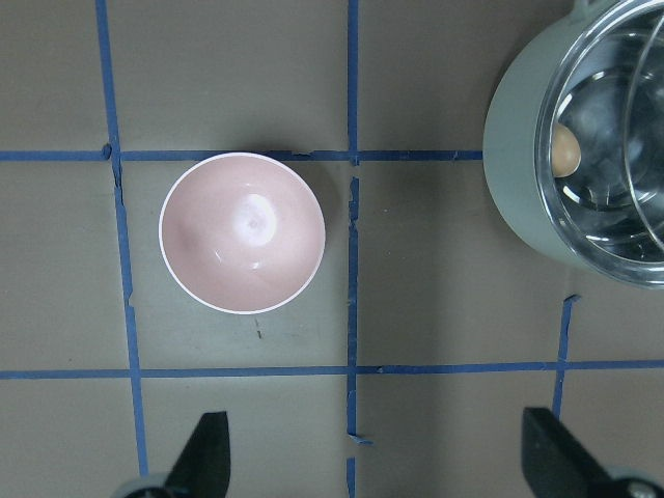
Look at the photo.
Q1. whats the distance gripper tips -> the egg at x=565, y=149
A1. approximately 36.3 cm

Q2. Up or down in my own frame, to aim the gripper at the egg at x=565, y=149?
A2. up

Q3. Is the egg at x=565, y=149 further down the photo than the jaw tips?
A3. no

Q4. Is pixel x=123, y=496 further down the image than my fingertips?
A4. yes

